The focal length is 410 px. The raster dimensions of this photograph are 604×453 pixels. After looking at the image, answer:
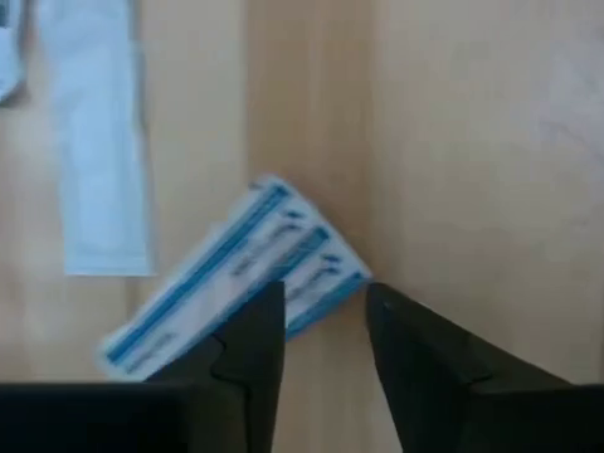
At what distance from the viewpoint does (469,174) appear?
9.9 centimetres

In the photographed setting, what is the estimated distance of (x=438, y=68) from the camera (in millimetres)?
99

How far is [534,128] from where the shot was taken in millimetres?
94

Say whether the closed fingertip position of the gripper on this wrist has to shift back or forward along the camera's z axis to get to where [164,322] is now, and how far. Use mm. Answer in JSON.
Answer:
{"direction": "forward", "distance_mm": 19}

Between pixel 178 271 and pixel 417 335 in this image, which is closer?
pixel 417 335

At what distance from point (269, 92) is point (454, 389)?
0.085 meters

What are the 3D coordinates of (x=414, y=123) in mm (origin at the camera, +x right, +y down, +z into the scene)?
(28, -25, 101)

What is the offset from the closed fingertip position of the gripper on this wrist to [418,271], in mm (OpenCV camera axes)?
(22, -8, -5)

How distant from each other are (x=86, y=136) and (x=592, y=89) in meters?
0.139

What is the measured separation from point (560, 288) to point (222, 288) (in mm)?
88

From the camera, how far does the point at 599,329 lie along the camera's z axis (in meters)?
0.093

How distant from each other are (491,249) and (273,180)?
0.057 metres

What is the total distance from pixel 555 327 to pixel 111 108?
13.6 cm

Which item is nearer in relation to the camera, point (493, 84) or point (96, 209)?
point (493, 84)

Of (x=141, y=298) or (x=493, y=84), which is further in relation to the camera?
(x=141, y=298)

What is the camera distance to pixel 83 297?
5.46 inches

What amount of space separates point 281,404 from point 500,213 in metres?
0.079

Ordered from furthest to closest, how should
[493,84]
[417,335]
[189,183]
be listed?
[189,183] > [493,84] > [417,335]

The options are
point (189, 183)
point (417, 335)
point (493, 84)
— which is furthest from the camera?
point (189, 183)

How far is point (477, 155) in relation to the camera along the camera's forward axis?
0.098 meters

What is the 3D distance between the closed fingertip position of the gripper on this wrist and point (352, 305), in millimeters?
7

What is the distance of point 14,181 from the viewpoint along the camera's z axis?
140mm

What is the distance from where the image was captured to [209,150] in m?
0.118

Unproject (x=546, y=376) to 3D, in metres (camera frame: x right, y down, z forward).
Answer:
(0.036, 0.022, 0.061)

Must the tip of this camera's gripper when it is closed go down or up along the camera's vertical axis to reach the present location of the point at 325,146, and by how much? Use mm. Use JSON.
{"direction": "up", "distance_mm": 40}

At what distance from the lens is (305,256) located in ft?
0.364

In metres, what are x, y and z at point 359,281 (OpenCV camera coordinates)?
(0.015, 0.014, 0.108)
